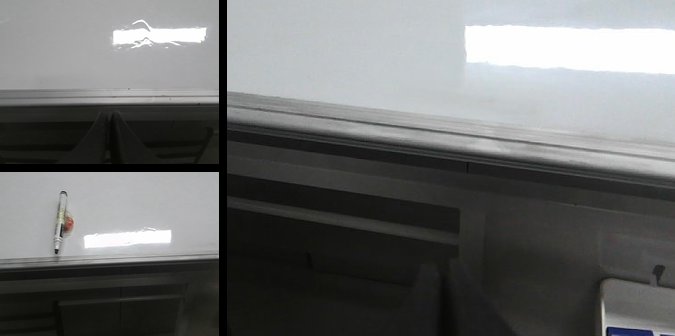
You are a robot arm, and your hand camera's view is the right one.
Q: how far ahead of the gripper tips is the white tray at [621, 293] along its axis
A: ~0.187 m.
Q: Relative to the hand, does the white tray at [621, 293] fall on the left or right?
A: Right.
